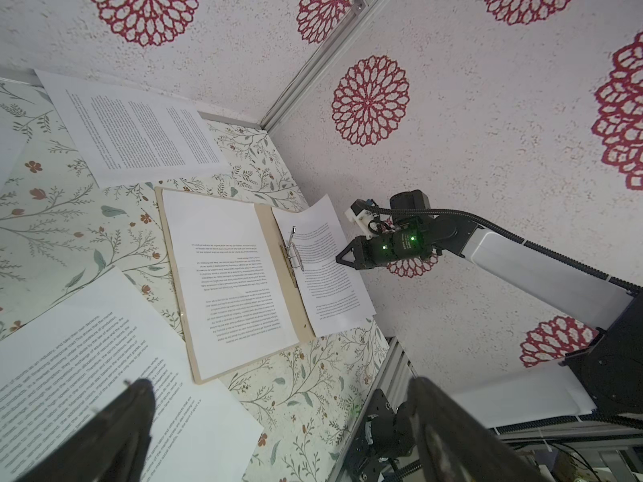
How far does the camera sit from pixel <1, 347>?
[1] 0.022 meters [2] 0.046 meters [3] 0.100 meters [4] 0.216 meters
4
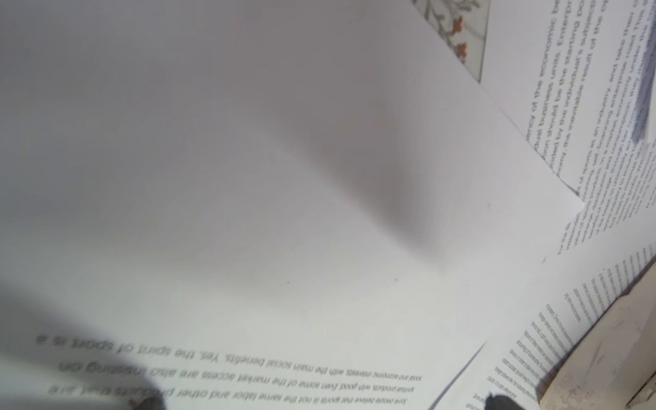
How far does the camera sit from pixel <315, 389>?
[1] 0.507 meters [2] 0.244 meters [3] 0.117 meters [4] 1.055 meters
3
